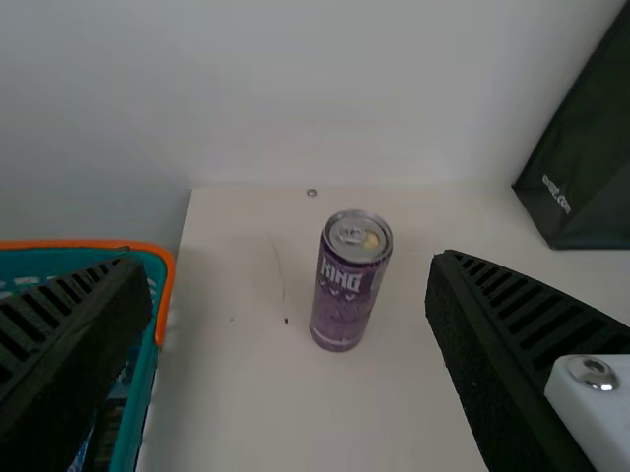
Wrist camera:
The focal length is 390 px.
The can is approximately 2 inches in width.
